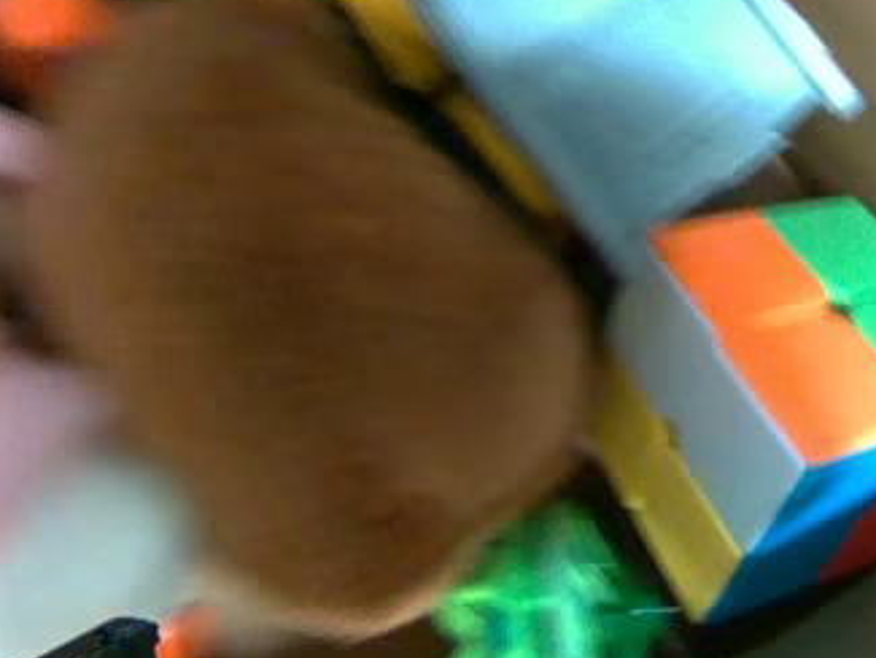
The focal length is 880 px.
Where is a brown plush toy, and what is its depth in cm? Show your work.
Position in the image: (324, 322)
Opposite edges: (66, 80), (482, 543)
Size in the image = sqrt((482 - 66)^2 + (543 - 80)^2) = 622 px
Physical size ≈ 8.5 cm
Depth = focal length * physical size / size in the image = 880 * 8.5 / 622 = 12.0 cm
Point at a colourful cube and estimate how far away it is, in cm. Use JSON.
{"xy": [815, 400], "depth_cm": 13.1}
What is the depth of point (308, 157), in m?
0.115
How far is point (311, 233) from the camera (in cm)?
11.2
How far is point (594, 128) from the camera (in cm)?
13.3
